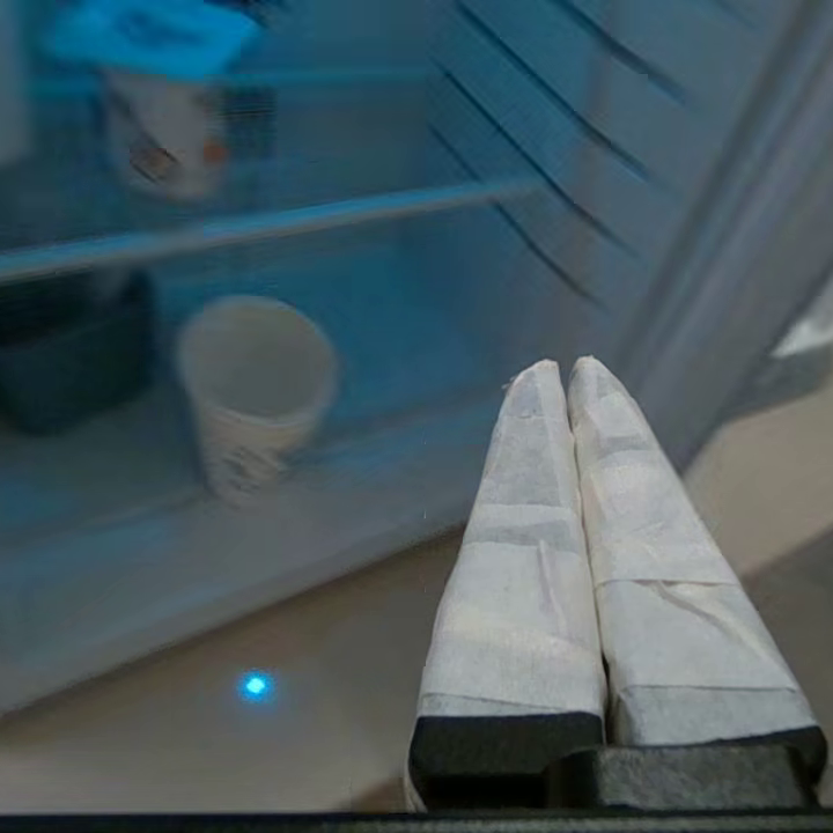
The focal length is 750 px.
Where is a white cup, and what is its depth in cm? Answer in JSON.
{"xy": [257, 395], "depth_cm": 36.5}
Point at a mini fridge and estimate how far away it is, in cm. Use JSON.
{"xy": [105, 508], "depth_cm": 39.4}
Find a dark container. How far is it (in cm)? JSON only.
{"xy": [48, 359], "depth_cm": 36.6}
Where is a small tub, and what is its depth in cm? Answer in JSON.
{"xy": [164, 132], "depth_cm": 29.3}
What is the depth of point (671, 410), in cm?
37.2
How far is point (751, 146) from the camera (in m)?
0.29
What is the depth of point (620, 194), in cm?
35.2
